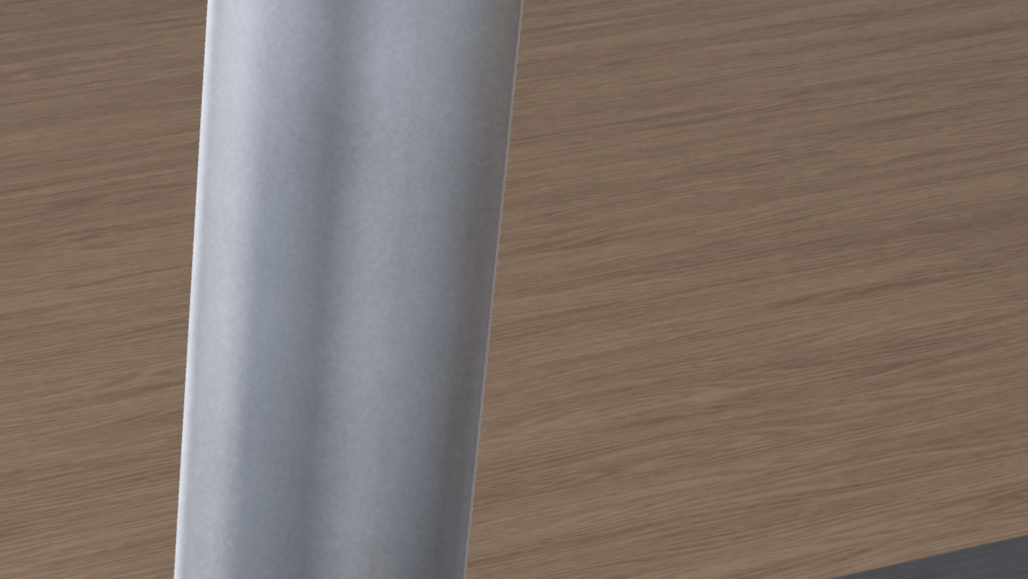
is the spot at pixel <265, 558> further away than 20 cm from cam
=> yes
is the spot at pixel <681, 260> further away than 160 cm from cam
=> yes
is the spot at pixel <512, 203> further away than 200 cm from cam
=> yes
is the spot at pixel <473, 344> further away than 70 cm from cam
=> no
is the spot at pixel <164, 567> further away than 300 cm from cam
=> no
is the spot at pixel <29, 392> further away than 200 cm from cam
=> yes
